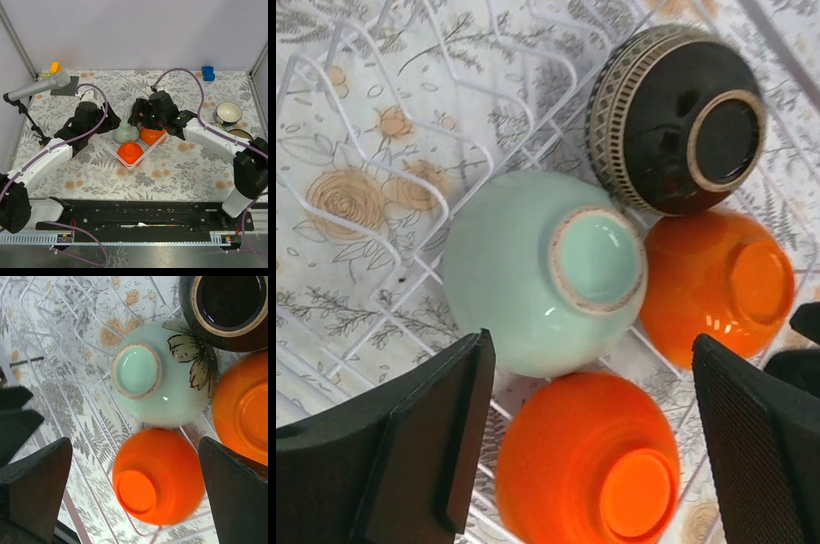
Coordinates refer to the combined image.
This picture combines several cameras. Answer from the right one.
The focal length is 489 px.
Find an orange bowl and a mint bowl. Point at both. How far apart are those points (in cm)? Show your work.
Orange bowl: at (590, 459), depth ≈ 23.8 cm
Mint bowl: at (545, 272), depth ≈ 22.7 cm
Offset in the image plane ≈ 9.4 cm
Depth offset = 23.8 − 22.7 = 1.1 cm
Total distance = √(offset in the image plane² + depth offset²) = √(9.4² + 1.1²) = 9.5 cm
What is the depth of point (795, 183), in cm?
43.9
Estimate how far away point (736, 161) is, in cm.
26.8
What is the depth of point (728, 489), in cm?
10.7
